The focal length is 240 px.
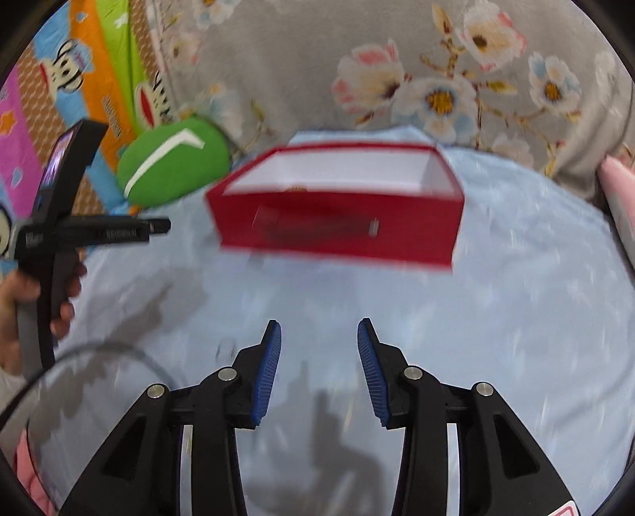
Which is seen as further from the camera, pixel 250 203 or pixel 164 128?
pixel 164 128

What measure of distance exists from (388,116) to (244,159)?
0.450 m

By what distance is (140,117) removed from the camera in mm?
529

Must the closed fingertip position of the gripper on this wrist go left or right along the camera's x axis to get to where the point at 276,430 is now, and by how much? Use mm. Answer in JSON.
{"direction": "left", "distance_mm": 33}

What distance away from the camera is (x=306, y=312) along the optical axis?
0.802 ft

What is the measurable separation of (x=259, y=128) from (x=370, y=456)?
74.6 centimetres

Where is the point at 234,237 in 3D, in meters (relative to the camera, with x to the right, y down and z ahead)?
(-0.121, -0.042, 0.337)

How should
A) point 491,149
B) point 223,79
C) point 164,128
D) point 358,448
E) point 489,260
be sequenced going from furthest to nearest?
point 164,128 → point 223,79 → point 491,149 → point 489,260 → point 358,448

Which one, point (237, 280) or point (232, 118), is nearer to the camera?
point (237, 280)

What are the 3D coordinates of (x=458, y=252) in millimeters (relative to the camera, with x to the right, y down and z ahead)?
(182, -18, 285)

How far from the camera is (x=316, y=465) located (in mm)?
131

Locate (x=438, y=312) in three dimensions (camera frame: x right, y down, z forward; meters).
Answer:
(0.119, 0.045, 0.221)

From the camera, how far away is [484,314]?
207mm

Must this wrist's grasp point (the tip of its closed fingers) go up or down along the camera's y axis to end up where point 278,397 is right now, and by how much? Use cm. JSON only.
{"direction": "down", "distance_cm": 6.9}

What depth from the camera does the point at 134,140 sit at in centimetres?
55.3

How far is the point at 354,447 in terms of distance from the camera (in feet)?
0.456

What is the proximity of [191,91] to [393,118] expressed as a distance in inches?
23.84

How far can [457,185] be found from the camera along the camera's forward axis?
23.6 cm

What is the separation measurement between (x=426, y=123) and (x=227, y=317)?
1.910 feet

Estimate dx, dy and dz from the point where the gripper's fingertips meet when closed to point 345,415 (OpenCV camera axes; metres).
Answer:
(0.018, 0.075, 0.030)

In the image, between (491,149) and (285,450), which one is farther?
(491,149)

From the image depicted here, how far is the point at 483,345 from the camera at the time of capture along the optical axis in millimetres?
182

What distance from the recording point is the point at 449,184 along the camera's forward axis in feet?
0.895

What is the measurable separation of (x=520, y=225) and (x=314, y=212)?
0.350 metres

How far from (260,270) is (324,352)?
143 mm

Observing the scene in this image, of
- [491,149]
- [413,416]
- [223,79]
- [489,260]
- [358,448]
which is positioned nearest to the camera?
[413,416]

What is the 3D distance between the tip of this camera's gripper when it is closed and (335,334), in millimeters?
96
